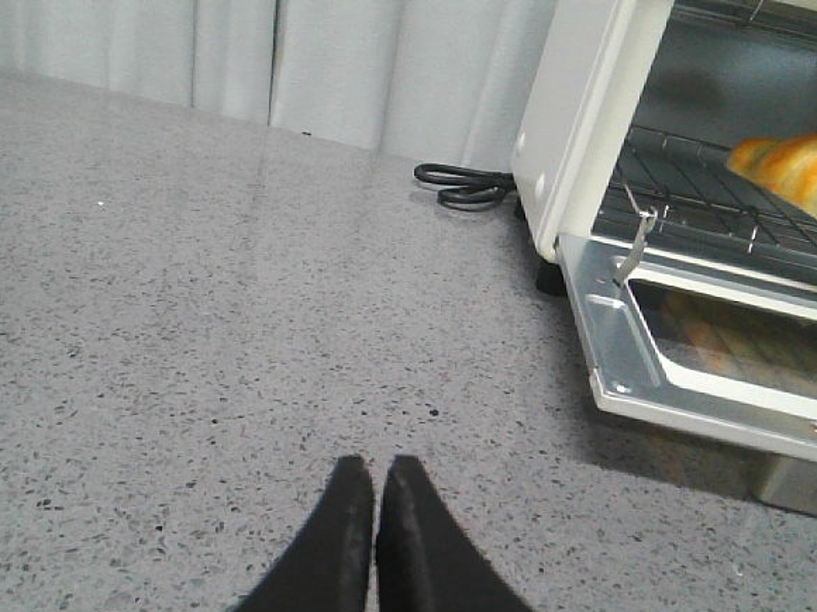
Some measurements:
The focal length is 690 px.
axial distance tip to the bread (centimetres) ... 28.6
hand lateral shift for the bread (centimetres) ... right 22.9
